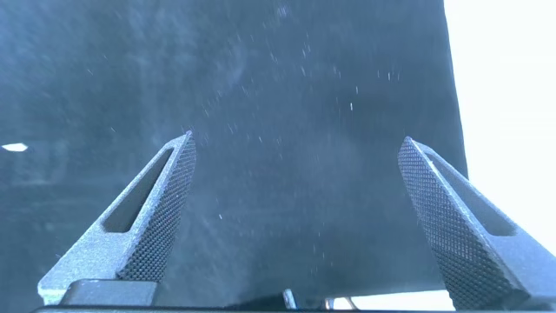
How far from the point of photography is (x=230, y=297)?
11.66 inches

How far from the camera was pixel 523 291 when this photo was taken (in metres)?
0.067

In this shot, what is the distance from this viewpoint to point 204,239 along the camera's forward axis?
29.9cm

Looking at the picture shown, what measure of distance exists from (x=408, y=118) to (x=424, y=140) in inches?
1.17

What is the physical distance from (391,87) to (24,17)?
409mm

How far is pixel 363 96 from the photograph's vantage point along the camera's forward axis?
31.4 cm

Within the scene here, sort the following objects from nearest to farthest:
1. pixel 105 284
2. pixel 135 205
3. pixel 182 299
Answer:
pixel 105 284 → pixel 135 205 → pixel 182 299

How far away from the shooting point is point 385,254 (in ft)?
0.995

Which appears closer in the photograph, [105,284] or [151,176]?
[105,284]

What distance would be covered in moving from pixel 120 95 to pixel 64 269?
10.95 inches

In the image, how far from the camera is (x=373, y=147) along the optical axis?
12.22 inches

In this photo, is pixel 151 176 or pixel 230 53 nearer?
pixel 151 176

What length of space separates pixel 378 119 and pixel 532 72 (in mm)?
189

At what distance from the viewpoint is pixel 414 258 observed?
304 millimetres

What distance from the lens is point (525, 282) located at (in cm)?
6.8

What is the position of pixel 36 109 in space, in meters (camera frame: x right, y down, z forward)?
(-0.256, -0.053, 0.298)

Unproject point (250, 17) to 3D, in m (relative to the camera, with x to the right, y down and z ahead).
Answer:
(-0.028, -0.158, 0.314)

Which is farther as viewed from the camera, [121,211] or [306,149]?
[306,149]

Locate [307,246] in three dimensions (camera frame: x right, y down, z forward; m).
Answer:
(0.034, 0.093, 0.302)

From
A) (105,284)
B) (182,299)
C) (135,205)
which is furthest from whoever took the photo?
(182,299)

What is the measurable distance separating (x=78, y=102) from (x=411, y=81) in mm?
366

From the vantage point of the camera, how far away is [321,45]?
1.034 feet

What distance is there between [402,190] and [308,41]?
0.641 feet
